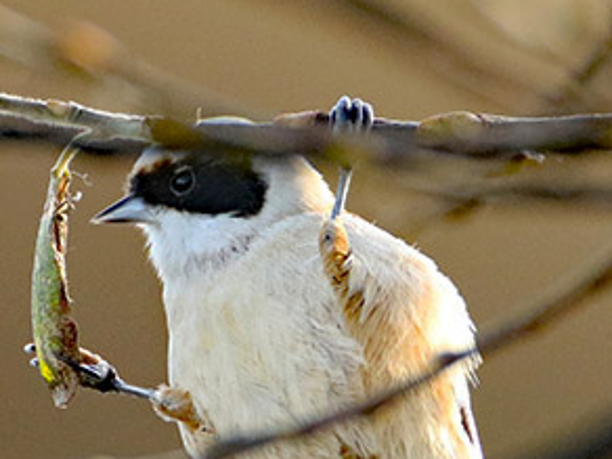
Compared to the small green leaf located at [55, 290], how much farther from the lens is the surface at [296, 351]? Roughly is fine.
7cm
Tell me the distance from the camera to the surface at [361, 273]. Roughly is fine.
38cm
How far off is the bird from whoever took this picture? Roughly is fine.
38cm
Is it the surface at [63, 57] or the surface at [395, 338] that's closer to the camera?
the surface at [63, 57]
